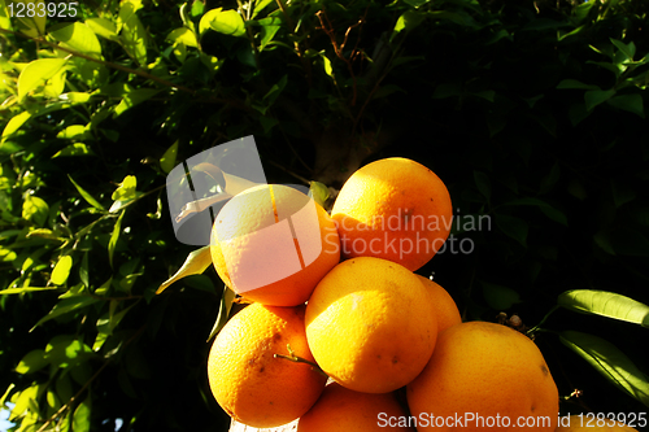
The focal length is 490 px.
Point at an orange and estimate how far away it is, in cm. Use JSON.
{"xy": [484, 383], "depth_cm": 24.8}
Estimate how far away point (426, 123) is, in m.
0.50
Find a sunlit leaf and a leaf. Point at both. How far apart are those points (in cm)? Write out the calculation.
Sunlit leaf: at (114, 238), depth: about 42.0 cm
Leaf: at (66, 308), depth: about 42.7 cm
Gap across the image: about 7.6 cm
Depth gap = 42.7 - 42.0 = 0.7 cm
Distance = sqrt(gap across the image^2 + depth gap^2) = sqrt(7.6^2 + 0.7^2) = 7.6 cm
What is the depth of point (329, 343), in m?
0.25
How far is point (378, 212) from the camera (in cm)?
29.1
